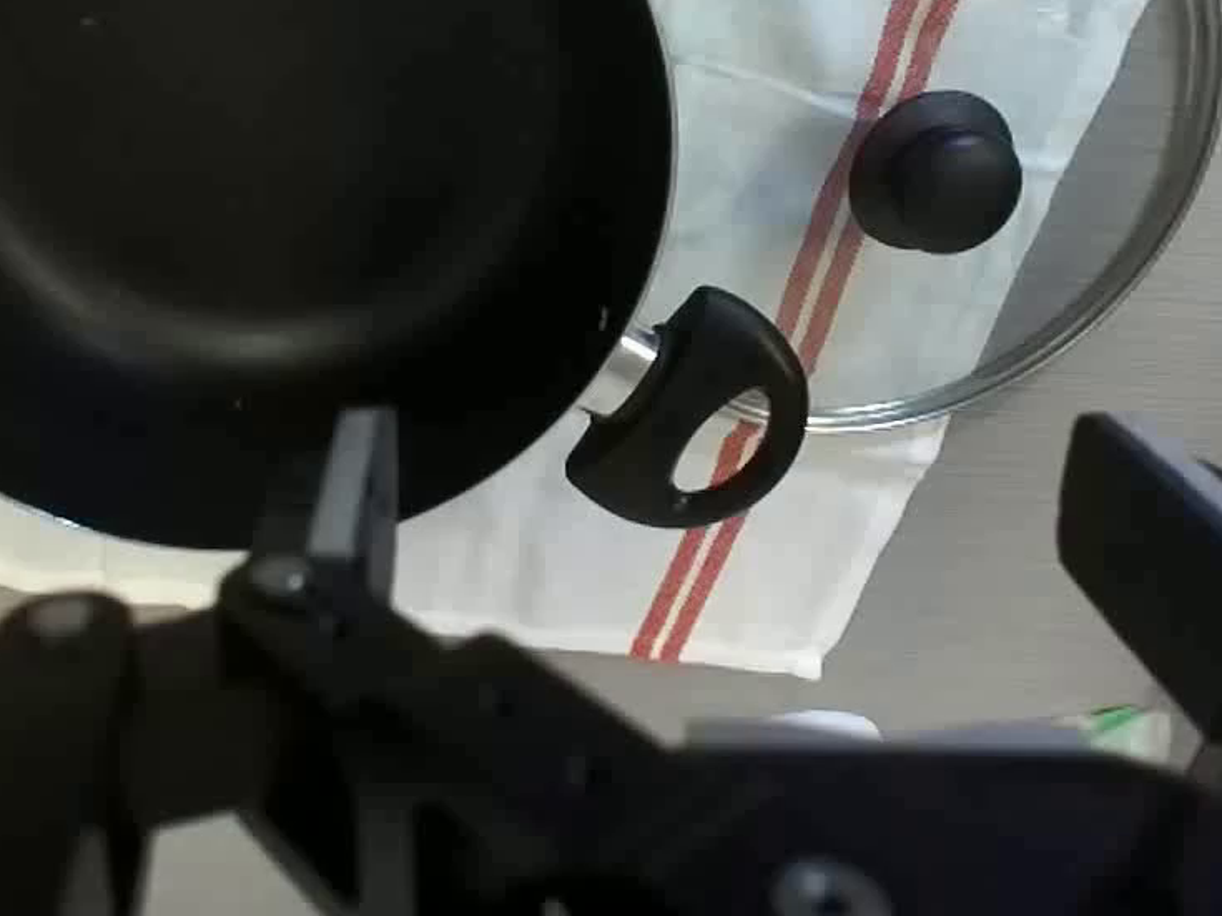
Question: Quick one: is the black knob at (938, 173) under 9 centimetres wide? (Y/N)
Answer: Y

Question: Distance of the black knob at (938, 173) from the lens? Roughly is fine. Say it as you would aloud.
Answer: forty-two centimetres

